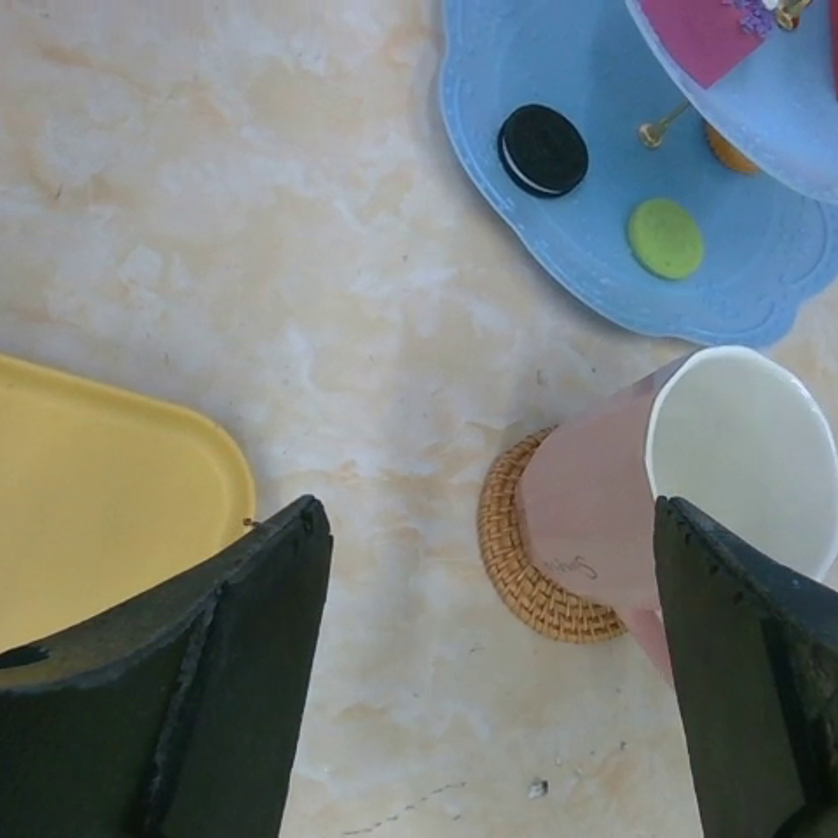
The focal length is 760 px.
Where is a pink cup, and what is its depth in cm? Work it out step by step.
Location: (711, 435)
Edge pixels: (568, 588), (821, 411)
Size in pixels = √((821 − 568)² + (588 − 411)²) = 309 px
True size ≈ 10.9 cm
Distance from the camera = focal length × true size ÷ size in pixels = 760 × 10.9 ÷ 309 = 26.8 cm
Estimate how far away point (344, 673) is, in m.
0.286
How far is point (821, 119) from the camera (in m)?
0.322
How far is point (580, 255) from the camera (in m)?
0.374
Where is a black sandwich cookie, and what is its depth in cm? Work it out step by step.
Location: (542, 147)
Edge pixels: (508, 118), (575, 184)
Size in pixels = √((575 − 508)² + (184 − 118)²) = 94 px
True size ≈ 4.5 cm
Distance from the camera = focal length × true size ÷ size in pixels = 760 × 4.5 ÷ 94 = 36.4 cm
